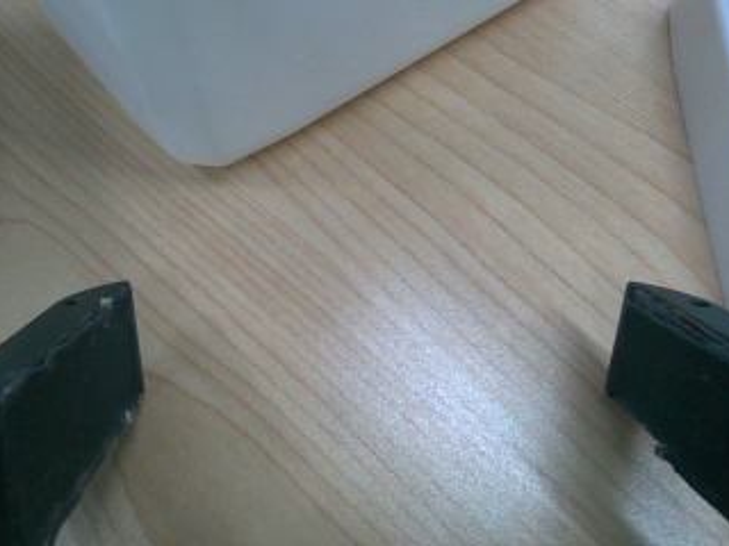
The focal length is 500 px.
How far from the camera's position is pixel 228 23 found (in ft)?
0.275

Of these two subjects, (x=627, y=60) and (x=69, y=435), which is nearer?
(x=69, y=435)

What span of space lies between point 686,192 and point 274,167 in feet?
0.328

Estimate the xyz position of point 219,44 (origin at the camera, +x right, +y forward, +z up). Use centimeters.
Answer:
(-2.6, 8.6, 4.1)

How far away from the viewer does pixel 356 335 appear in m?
0.104

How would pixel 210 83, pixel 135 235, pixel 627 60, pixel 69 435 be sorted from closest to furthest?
1. pixel 69 435
2. pixel 210 83
3. pixel 135 235
4. pixel 627 60

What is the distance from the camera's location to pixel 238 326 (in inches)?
4.07

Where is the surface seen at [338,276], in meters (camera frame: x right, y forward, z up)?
(-0.006, 0.110, -0.001)

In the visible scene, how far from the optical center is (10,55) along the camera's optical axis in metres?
0.136

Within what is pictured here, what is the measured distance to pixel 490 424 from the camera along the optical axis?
0.097 metres

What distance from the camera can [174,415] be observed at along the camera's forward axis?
3.73 inches

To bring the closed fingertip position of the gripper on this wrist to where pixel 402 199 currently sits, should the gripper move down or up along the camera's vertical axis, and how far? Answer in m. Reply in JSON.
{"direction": "up", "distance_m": 0.024}

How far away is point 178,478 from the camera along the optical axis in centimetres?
9.0

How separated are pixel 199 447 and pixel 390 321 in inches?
1.79

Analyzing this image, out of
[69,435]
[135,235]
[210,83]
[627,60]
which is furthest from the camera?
[627,60]

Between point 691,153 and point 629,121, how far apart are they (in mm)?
16

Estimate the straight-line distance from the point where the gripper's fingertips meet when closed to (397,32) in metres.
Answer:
0.064

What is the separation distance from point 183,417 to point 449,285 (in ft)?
0.202

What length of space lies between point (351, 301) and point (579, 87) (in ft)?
0.292

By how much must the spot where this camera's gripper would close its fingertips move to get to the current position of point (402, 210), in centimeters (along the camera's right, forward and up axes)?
(0.8, 0.5, 2.1)

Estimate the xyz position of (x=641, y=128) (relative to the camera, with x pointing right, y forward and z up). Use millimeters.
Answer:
(71, 133, 37)

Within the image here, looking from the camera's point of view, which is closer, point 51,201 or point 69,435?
point 69,435

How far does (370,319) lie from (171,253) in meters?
0.047

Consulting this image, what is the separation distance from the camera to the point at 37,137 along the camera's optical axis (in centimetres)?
12.3

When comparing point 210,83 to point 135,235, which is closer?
point 210,83

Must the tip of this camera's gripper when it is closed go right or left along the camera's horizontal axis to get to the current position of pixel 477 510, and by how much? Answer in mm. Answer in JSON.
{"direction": "right", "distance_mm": 19}

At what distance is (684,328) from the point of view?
0.073 metres
